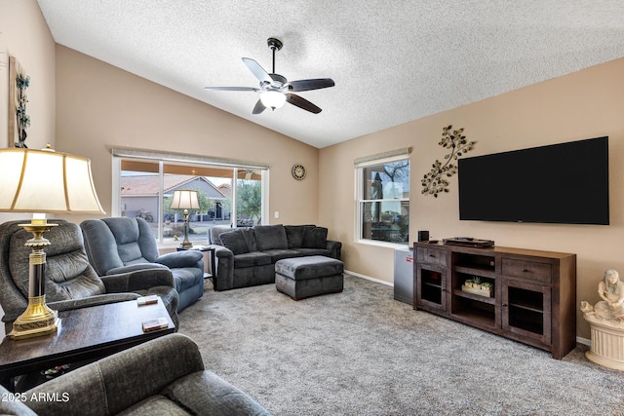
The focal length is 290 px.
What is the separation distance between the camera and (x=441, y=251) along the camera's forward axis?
323 centimetres

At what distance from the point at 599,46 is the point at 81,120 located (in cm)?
574

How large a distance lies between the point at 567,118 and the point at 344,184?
3330 mm

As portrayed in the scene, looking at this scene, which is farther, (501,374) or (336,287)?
(336,287)

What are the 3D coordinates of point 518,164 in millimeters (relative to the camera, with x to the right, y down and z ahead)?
(2088, -444, 2955)

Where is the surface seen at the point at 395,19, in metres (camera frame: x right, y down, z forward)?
(0.70, -1.57, 2.44)

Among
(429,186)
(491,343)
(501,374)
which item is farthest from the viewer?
(429,186)

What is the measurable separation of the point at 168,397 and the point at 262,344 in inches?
60.2

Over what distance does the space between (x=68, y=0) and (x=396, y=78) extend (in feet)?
11.4

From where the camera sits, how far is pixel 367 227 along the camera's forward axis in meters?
5.21

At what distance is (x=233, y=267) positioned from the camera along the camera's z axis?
4.30m

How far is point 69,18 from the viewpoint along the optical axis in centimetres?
329

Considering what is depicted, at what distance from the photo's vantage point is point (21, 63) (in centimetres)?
254

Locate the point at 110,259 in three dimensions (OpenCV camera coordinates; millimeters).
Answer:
(-1948, 500, 2824)

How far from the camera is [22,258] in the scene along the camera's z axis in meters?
1.57

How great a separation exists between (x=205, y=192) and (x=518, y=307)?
464cm

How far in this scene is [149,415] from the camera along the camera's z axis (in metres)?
1.01

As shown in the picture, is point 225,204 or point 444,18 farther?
point 225,204

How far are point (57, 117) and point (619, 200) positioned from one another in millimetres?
6227

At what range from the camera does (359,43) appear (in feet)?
9.13

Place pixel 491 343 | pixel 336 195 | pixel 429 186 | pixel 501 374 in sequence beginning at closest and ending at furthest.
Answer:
1. pixel 501 374
2. pixel 491 343
3. pixel 429 186
4. pixel 336 195

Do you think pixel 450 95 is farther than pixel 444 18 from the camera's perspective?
Yes

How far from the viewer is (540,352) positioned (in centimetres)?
247
